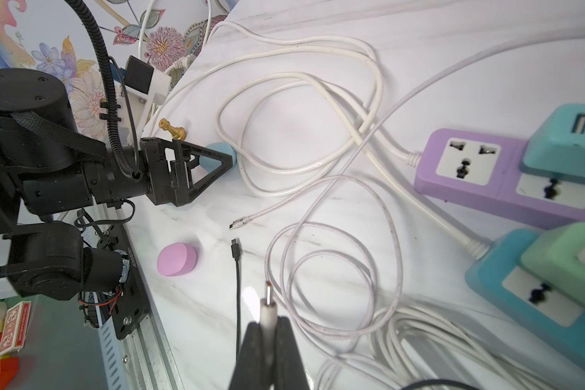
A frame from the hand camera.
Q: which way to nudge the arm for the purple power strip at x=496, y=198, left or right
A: Right
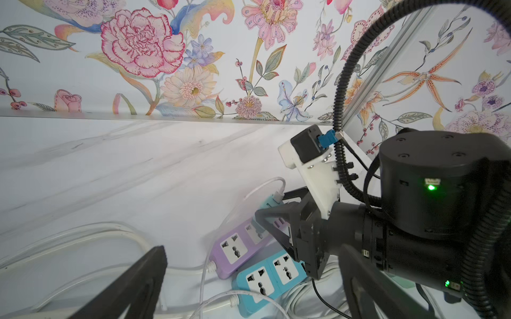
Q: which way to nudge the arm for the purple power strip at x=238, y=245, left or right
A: Left
